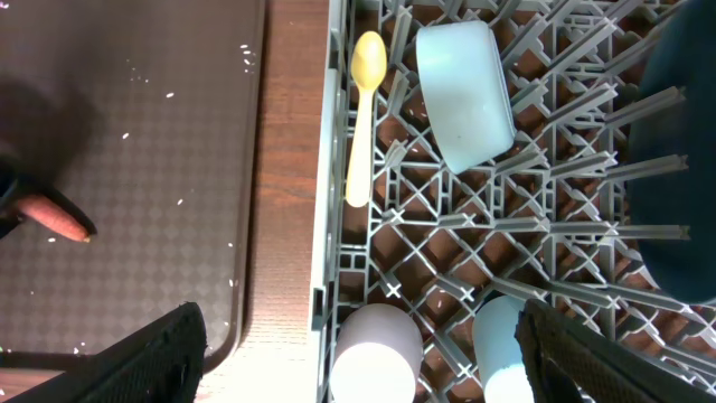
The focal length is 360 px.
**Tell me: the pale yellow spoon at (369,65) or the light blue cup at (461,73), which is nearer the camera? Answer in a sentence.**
Of the two, the pale yellow spoon at (369,65) and the light blue cup at (461,73), the one nearest the camera is the light blue cup.

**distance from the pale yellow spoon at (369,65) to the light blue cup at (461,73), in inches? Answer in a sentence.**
The pale yellow spoon at (369,65) and the light blue cup at (461,73) sit about 4.3 in from each other.

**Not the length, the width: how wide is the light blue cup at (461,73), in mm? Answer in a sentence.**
The light blue cup at (461,73) measures 55 mm across.

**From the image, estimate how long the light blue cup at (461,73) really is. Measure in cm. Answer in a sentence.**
A ruler laid along the light blue cup at (461,73) would read about 10.1 cm.

